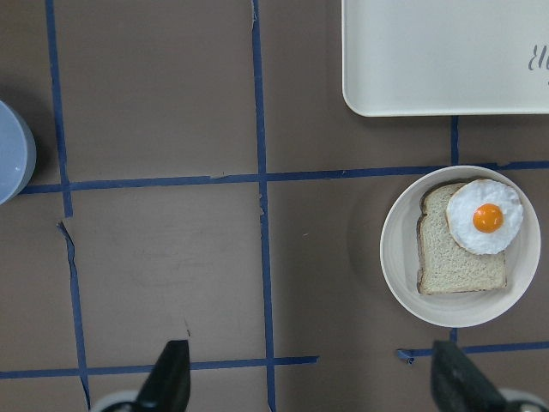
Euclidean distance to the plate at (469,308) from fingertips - 0.42 meters.
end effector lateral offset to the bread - 0.20 meters to the right.
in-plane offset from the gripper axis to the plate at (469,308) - 0.23 meters to the right; 0.11 meters down.
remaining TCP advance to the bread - 0.33 meters.
